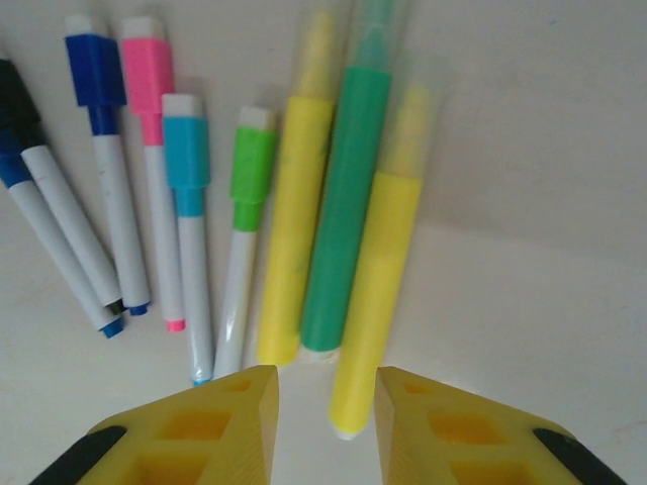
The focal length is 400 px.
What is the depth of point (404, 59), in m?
0.12
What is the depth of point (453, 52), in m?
0.12
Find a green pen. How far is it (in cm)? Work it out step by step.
Pixel: (378, 19)
Edge pixels: (327, 173), (371, 181)
Apparent size = √((371 - 327)² + (181 - 173)²) = 45 px
True size ≈ 1.4 cm
Depth = focal length · true size / apparent size = 400 · 1.4 / 45 = 12.4 cm
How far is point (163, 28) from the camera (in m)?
0.14
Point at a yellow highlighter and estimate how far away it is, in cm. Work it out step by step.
Pixel: (310, 105)
Edge pixels: (278, 178), (321, 184)
Apparent size = √((321 - 278)² + (184 - 178)²) = 43 px
True size ≈ 1.4 cm
Depth = focal length · true size / apparent size = 400 · 1.4 / 43 = 13.0 cm
